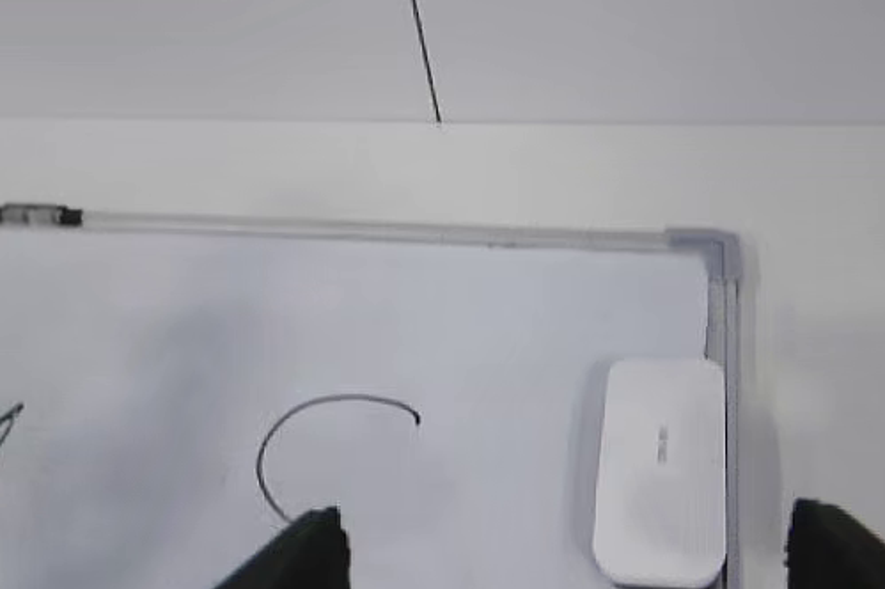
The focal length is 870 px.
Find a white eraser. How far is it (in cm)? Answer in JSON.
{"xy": [660, 486], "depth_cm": 43.3}
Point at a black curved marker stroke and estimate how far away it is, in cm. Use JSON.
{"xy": [332, 398], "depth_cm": 50.3}
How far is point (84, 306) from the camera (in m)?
0.566
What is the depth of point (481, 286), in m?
0.551
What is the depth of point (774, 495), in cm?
44.7
